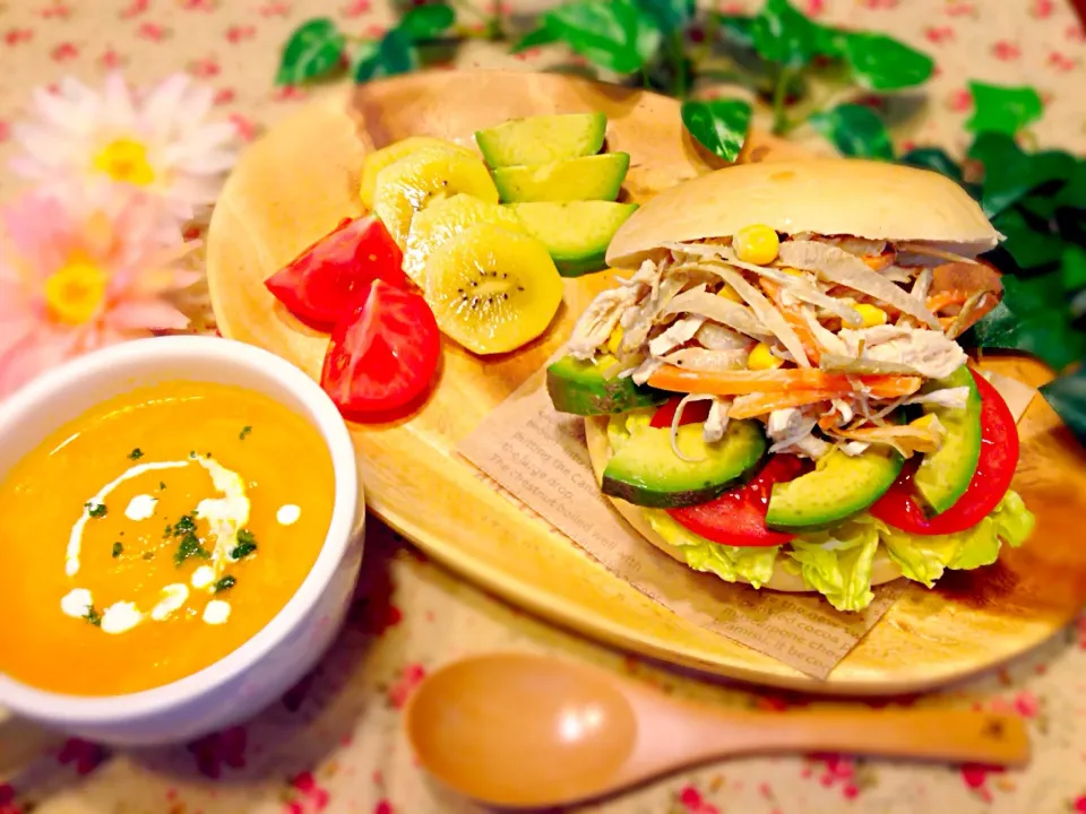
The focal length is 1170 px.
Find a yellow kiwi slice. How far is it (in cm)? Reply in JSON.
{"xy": [492, 288], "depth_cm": 35.4}
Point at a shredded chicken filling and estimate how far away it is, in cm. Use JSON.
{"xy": [792, 339], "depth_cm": 29.9}
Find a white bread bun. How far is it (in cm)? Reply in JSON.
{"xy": [810, 206], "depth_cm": 30.9}
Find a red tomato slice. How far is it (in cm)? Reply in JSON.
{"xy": [980, 484], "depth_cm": 30.6}
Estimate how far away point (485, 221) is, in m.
0.360
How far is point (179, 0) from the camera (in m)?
0.472
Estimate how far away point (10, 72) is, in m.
0.448
